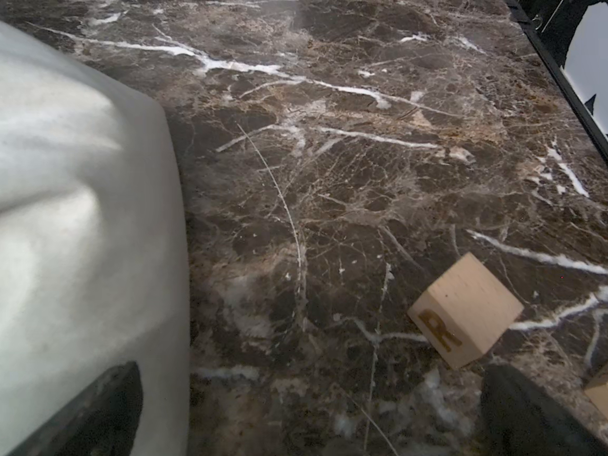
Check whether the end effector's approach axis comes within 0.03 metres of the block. nope
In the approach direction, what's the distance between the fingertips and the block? 0.047 metres
